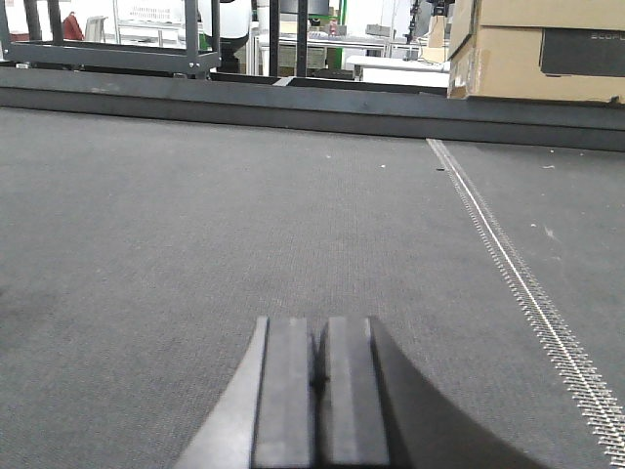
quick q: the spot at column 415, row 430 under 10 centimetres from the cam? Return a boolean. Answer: true
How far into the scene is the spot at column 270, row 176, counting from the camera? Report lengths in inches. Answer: 27.0
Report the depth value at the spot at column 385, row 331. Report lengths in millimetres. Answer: 109
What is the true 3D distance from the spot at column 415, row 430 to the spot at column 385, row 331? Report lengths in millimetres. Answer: 35
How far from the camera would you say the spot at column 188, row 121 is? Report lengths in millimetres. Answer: 971
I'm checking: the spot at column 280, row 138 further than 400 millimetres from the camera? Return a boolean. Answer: true
